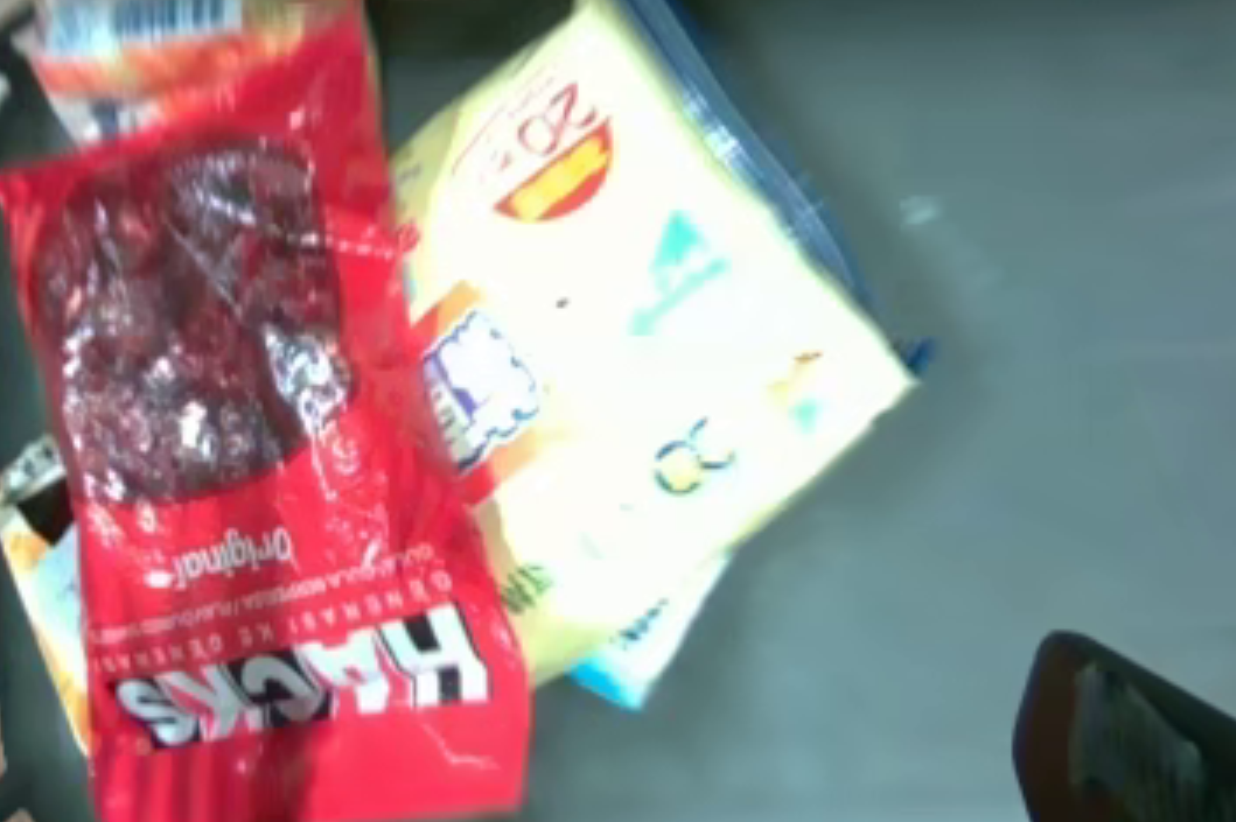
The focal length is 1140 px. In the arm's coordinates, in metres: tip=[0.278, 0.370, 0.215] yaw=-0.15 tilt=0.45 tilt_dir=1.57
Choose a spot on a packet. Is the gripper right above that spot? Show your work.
Packet: at (306, 694)
Spot straight below the gripper: (502, 446)
Error right in the picture ≈ -0.039 m
Error up in the picture ≈ -0.048 m
Picture right, in the arm's axes = (cos(yaw), sin(yaw)) = (cos(-0.15), sin(-0.15)) = (0.989, -0.149)
Picture up, in the arm's axes = (-sin(yaw), cos(yaw)) = (0.149, 0.989)
Move = error right × picture right + error up × picture up = -0.039 × (0.989, -0.149) + (-0.048) × (0.149, 0.989) = (-0.046, -0.042) m
Target = tip + move = (0.278, 0.370) + (-0.046, -0.042) = (0.232, 0.328) m
Distance to move = √((-0.046)² + (-0.042)²) = 0.062 m
Lined up (within 0.02 m)? 0.062 ≥ 0.02, so no
